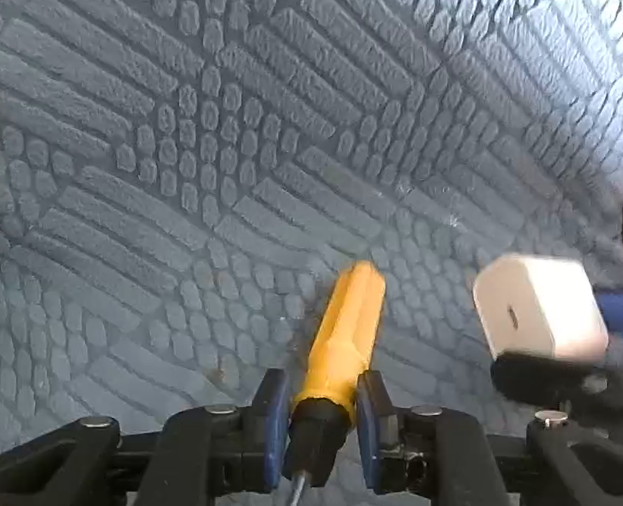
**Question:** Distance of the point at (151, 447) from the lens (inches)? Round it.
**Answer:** 4 inches

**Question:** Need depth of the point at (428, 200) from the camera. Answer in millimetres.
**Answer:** 271 millimetres

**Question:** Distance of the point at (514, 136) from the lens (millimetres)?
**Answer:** 255 millimetres

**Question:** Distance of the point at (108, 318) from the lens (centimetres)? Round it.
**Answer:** 21 centimetres

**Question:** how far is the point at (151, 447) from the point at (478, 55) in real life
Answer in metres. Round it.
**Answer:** 0.19 metres

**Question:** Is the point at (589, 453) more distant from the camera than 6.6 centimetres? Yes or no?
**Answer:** Yes

